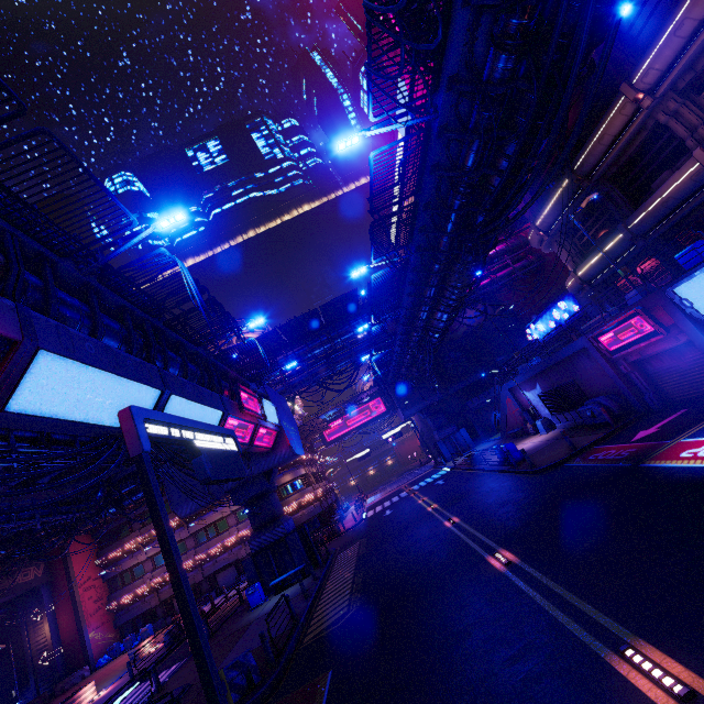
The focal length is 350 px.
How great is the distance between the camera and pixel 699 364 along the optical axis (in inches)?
592

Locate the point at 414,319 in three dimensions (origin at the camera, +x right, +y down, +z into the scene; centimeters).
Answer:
(447, -233, 2531)

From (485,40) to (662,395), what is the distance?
1773 cm

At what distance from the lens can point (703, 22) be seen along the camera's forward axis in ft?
44.4

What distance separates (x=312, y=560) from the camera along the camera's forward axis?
83.5 ft

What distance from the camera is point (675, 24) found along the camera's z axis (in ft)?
45.7

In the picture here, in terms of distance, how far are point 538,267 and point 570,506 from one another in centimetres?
3494

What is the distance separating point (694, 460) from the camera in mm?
10414

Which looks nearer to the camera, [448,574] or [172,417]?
[172,417]

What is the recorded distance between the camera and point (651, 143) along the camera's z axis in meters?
17.8

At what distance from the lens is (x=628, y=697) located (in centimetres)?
483

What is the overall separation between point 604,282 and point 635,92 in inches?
442

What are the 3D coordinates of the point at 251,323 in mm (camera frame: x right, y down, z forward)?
(-5035, -1403, 17609)

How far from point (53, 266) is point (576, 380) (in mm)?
25650

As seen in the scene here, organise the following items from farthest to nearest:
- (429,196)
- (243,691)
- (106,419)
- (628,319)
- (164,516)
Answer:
(628,319) → (429,196) → (243,691) → (106,419) → (164,516)

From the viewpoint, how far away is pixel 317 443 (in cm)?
6538

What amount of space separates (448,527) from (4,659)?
45145 millimetres

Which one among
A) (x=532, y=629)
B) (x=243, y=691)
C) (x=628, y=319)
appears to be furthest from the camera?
(x=628, y=319)

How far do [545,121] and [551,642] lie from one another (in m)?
12.6

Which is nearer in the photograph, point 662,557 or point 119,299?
point 662,557

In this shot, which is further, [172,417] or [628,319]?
[628,319]

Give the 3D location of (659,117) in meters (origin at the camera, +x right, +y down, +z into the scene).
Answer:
(14.36, -10.97, 16.44)

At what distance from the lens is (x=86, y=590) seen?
35719mm
